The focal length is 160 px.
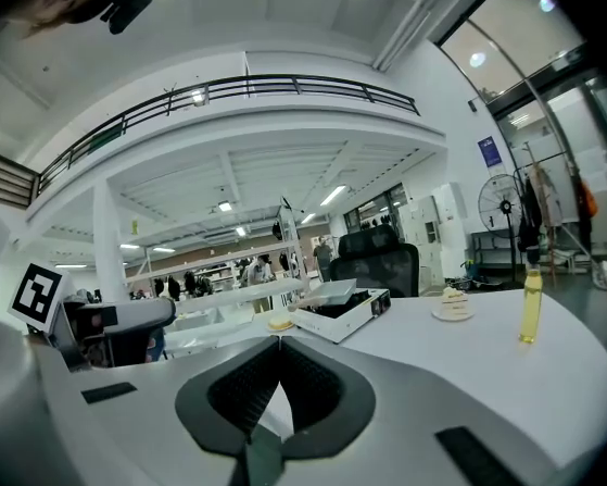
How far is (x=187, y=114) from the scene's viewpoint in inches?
49.01

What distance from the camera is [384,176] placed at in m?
4.083

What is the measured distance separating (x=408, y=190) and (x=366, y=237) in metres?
3.563

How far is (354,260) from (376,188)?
4.278 m

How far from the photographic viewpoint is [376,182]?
4.415m

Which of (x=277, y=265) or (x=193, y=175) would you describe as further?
(x=277, y=265)

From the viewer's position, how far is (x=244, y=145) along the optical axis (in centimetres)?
166.6

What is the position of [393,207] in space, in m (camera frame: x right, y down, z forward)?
(2.506, -1.009, 4.335)

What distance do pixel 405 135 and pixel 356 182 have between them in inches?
87.18

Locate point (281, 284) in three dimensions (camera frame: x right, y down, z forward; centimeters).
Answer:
(-22.8, 44.0, 169.6)

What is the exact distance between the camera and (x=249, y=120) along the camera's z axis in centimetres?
150.3

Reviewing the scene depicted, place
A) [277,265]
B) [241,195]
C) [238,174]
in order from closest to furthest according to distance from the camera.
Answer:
1. [238,174]
2. [241,195]
3. [277,265]

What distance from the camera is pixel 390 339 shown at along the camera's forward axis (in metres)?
0.405

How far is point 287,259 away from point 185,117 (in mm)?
2027

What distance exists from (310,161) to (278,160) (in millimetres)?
604

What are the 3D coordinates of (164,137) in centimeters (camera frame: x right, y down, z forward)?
(-144.8, -118.5, 125.1)

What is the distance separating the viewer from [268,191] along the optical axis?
3668 mm

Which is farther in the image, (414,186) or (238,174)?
(414,186)

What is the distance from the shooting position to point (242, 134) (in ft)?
4.832

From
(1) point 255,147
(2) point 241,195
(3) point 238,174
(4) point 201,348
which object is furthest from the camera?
(2) point 241,195

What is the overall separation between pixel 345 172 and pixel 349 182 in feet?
2.133

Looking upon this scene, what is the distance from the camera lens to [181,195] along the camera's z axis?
254.9 cm

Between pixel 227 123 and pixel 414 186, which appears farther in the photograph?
pixel 414 186
